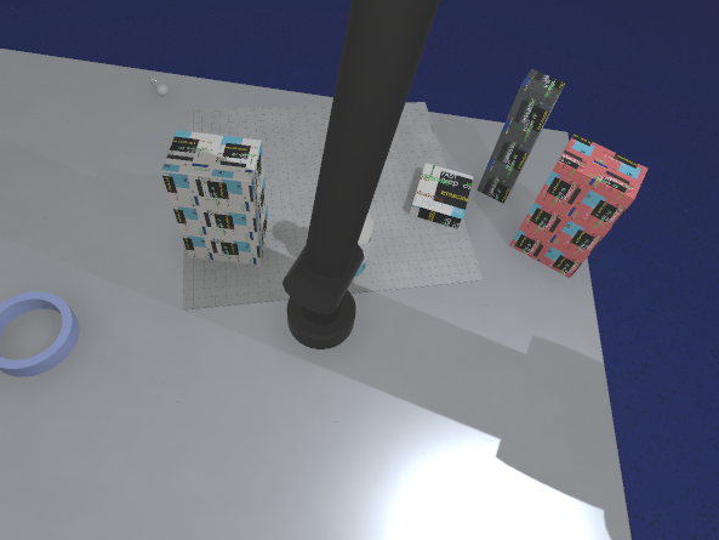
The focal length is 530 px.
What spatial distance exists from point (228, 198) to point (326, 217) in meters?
0.186

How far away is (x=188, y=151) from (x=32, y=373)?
30.3cm

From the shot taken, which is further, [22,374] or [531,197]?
[531,197]

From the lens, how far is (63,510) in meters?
0.539

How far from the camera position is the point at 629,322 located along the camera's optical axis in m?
1.560

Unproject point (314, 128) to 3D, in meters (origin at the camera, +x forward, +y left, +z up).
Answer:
(0.854, 0.071, 0.227)

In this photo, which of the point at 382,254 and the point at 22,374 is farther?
the point at 382,254

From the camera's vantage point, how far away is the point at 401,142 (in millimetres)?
854

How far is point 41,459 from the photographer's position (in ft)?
1.845

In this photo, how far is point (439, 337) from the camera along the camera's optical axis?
0.677 metres

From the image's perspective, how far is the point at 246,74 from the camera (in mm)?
1980

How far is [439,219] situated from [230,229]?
296 mm

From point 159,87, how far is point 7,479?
1.908ft

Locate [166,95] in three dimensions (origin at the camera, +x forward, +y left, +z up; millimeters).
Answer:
(863, 309, 281)

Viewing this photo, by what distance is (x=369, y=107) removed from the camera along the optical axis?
34.1cm

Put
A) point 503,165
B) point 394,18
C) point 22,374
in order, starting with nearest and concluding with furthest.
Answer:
point 394,18
point 22,374
point 503,165

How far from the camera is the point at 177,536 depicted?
1.756ft
